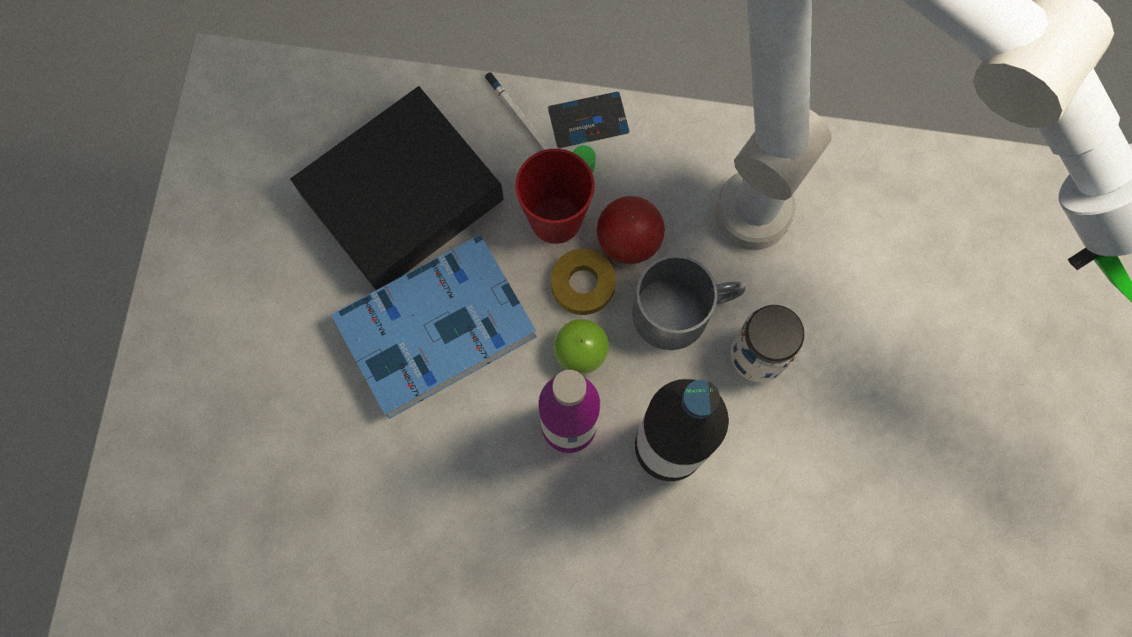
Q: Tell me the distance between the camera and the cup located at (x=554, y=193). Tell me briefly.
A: 129 cm.
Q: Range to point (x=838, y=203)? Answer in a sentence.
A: Point (x=838, y=203) sits about 130 cm away.
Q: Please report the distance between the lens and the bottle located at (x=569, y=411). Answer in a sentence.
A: The depth is 106 cm.
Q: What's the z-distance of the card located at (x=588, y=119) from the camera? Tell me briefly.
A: 133 cm or so.
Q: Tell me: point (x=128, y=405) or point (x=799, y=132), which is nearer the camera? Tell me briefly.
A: point (x=799, y=132)
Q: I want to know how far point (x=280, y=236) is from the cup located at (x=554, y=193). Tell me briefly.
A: Around 31 cm, point to point.
